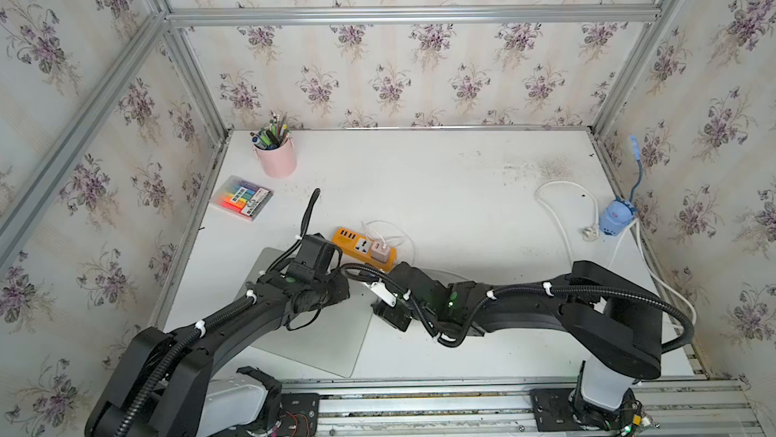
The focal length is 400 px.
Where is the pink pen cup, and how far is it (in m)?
(281, 162), 1.062 m
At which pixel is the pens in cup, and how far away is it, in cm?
(270, 139), 102.2 cm
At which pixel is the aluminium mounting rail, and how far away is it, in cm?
(696, 404), 76.7 cm
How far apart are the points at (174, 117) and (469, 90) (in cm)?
80.6
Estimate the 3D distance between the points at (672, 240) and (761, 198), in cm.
24.9
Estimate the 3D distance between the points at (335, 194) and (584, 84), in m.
0.78
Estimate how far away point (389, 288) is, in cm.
66.6
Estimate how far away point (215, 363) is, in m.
0.47
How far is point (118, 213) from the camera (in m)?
0.82
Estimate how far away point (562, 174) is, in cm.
111.6
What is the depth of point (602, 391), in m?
0.59
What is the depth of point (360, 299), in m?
0.88
